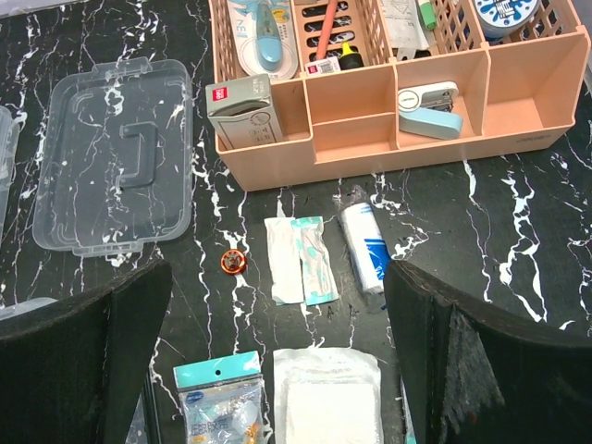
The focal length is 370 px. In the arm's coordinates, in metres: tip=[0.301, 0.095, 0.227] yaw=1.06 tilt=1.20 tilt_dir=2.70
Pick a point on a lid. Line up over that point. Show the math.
Lid: at (114, 193)
Spot straight below the gripper: (318, 311)
Gap right in the image ~ -0.230 m
Gap up in the image ~ 0.134 m
Image right, in the arm's axes = (cos(yaw), sin(yaw)) = (cos(1.06), sin(1.06)) = (0.489, 0.872)
Image up, in the arm's axes = (-sin(yaw), cos(yaw)) = (-0.872, 0.489)
Move = gap right * image right + gap up * image up = -0.230 * (0.489, 0.872) + 0.134 * (-0.872, 0.489) = (-0.229, -0.135) m
New position = tip + move = (0.301, 0.095) + (-0.229, -0.135) = (0.072, -0.040) m
Length of the move = sqrt((-0.229)**2 + (-0.135)**2) = 0.266 m
Lined up before moving (within 0.02 m)? 0.266 >= 0.02, so no
